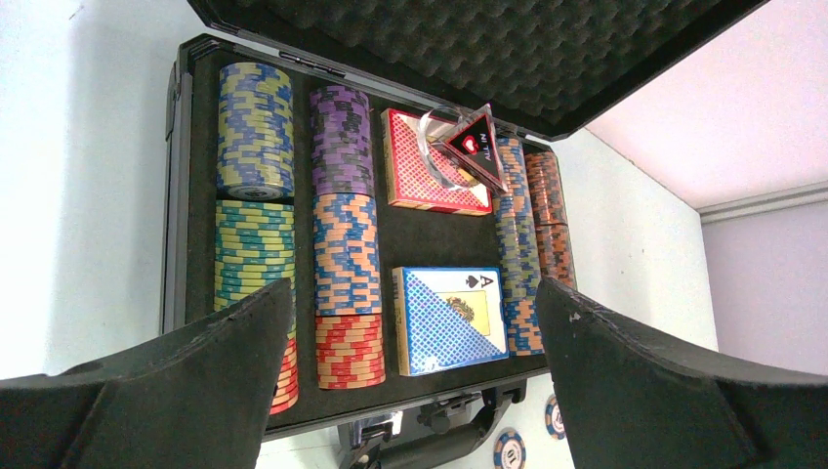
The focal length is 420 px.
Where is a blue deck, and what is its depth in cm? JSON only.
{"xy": [449, 317], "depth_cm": 27.3}
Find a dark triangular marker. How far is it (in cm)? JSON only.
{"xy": [476, 145], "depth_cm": 30.2}
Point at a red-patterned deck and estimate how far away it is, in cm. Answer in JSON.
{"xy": [410, 177], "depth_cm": 27.9}
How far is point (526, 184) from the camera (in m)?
0.348
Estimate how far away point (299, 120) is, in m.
0.242
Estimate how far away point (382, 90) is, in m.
0.289
